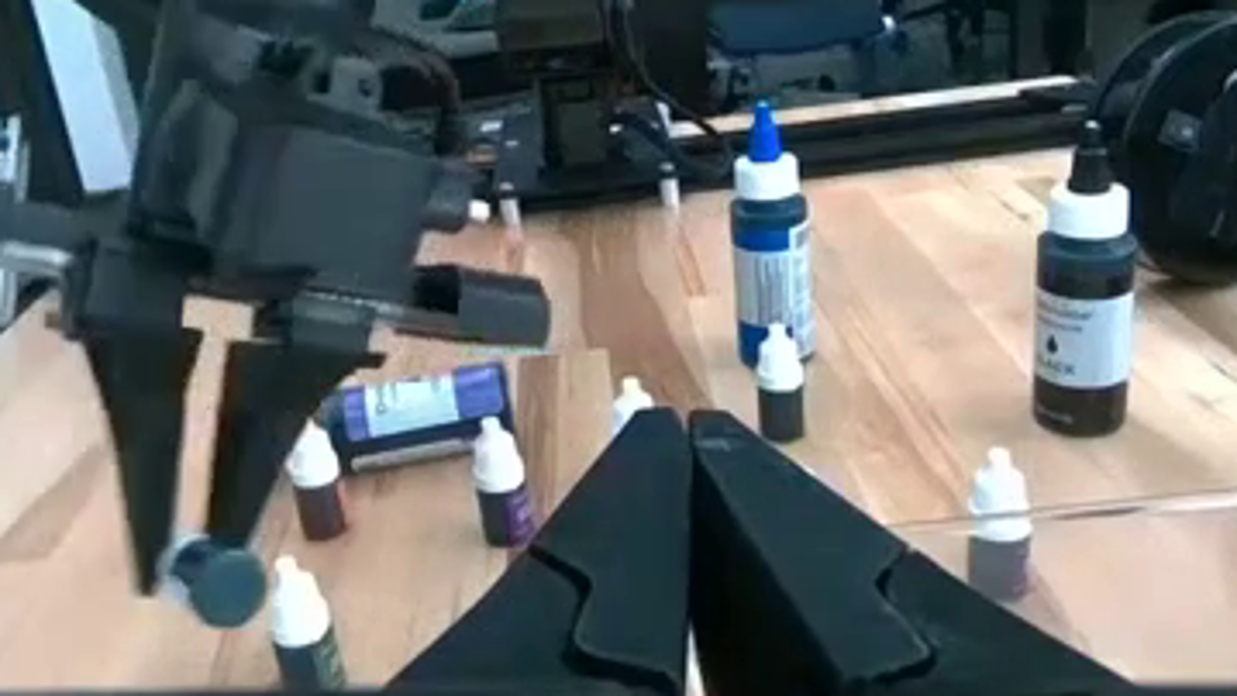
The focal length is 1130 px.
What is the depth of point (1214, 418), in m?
0.437
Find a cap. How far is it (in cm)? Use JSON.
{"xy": [494, 466], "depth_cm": 40.3}
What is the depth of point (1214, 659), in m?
0.324
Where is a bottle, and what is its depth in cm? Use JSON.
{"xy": [1087, 246], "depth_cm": 40.8}
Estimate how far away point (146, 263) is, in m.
0.280
